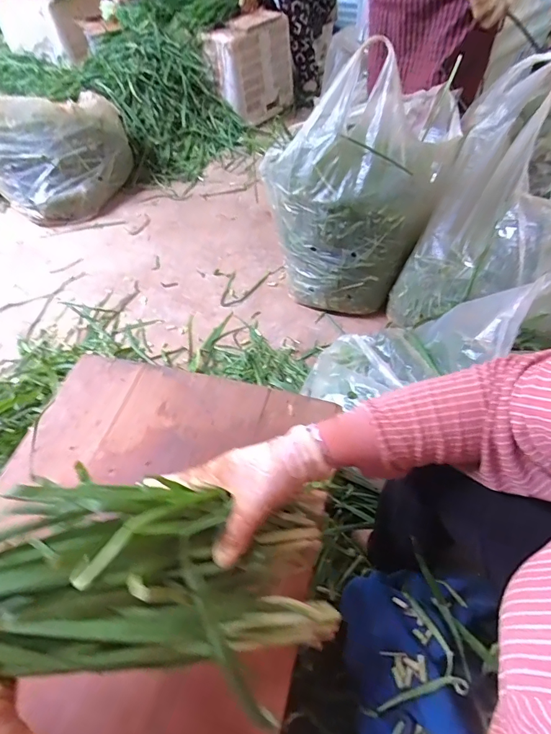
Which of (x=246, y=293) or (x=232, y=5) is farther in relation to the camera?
(x=232, y=5)

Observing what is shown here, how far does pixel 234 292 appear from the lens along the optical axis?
50.42 inches

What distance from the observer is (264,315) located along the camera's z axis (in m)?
1.222

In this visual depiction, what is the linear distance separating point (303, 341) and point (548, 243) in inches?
23.49

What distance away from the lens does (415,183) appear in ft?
2.952

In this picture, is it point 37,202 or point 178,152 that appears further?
point 178,152

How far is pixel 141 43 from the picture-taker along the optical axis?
171.4cm

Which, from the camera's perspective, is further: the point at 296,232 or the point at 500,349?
the point at 296,232

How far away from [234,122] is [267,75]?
250 mm

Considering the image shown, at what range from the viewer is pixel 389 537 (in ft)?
2.025

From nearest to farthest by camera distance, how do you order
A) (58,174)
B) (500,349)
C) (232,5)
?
(500,349), (58,174), (232,5)

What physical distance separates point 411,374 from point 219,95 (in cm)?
173.7

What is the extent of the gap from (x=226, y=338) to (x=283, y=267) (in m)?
0.322

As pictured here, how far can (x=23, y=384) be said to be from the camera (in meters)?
0.859

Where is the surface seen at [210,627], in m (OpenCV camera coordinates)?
(-0.048, 0.191, 0.297)

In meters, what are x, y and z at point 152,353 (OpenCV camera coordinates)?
(-0.348, -0.038, 1.142)

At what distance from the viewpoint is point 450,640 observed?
20.41 inches

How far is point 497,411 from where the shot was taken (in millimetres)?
340

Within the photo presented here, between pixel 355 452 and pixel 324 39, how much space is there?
2.338 metres

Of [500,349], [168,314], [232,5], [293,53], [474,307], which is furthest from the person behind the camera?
[293,53]

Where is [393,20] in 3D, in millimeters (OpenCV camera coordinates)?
(322, -950, 1108)

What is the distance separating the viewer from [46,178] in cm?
145.9

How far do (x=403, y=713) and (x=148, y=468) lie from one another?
0.413 m
